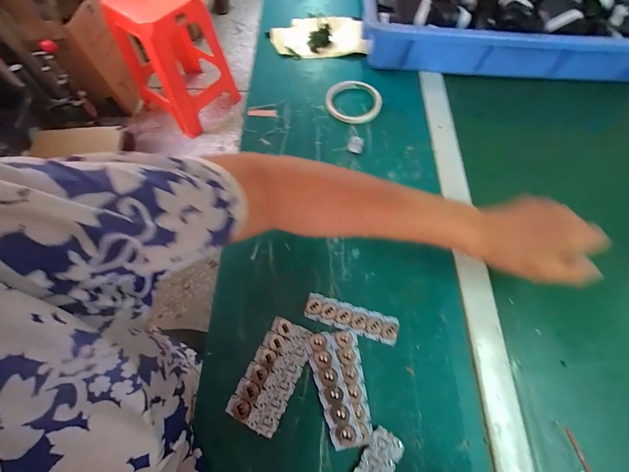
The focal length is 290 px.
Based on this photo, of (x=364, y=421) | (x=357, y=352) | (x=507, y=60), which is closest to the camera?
(x=364, y=421)

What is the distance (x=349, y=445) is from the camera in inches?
11.19

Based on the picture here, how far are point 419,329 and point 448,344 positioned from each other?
3.4cm

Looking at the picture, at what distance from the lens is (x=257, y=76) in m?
0.523

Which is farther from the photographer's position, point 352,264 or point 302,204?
point 352,264

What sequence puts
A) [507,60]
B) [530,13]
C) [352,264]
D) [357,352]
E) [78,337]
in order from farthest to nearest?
[507,60] → [530,13] → [352,264] → [357,352] → [78,337]

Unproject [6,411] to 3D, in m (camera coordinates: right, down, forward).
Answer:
(-0.164, 0.094, 0.156)

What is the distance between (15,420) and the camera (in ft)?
0.528

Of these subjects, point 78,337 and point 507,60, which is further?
point 507,60

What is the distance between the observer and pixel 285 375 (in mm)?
312

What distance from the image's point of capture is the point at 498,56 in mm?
487

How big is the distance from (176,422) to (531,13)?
2.360ft

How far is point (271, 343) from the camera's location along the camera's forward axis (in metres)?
0.327

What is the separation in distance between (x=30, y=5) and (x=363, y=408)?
67.99 inches

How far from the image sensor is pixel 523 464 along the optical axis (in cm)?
28.9

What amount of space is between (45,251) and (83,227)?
0.065 feet

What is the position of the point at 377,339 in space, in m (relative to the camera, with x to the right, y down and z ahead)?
(0.071, 0.117, 0.331)

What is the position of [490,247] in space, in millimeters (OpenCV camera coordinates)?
(175, 12, 291)

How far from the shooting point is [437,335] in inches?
13.15

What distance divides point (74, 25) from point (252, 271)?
1.475m

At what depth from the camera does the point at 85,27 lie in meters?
1.176

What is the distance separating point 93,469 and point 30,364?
0.320 ft

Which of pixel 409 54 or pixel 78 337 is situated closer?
pixel 78 337
